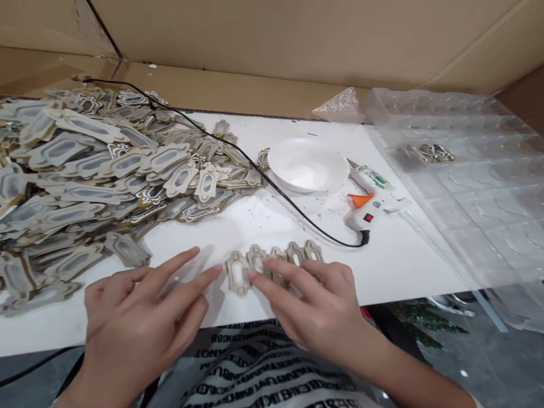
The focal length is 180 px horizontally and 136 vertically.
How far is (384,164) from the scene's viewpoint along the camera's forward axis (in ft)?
1.11

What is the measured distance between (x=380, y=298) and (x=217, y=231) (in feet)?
0.75

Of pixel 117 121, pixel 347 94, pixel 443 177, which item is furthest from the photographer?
pixel 347 94

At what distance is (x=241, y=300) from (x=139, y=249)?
5.26 inches

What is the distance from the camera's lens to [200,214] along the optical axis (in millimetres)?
217

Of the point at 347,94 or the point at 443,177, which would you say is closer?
the point at 443,177

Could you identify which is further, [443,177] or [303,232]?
[443,177]

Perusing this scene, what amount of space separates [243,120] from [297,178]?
192mm

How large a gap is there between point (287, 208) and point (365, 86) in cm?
45.6

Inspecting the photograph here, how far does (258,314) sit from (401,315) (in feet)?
3.29

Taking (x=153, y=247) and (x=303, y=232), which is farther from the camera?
(x=303, y=232)

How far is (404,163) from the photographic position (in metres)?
0.34

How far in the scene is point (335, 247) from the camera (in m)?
0.24

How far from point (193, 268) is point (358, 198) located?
25.5cm

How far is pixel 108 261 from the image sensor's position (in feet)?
0.64

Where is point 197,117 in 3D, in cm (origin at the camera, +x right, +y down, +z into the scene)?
(-13.2, -20.6, 31.2)

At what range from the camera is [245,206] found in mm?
247

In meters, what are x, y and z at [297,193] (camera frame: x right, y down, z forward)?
(0.039, -0.022, 0.276)

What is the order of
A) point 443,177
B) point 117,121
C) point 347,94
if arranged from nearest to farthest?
point 117,121 < point 443,177 < point 347,94

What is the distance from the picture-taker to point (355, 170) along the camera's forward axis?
11.34 inches

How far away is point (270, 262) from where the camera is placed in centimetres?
17.7

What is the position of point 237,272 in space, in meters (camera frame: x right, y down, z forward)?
(-0.040, 0.105, 0.207)

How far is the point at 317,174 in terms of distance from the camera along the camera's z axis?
0.27 metres
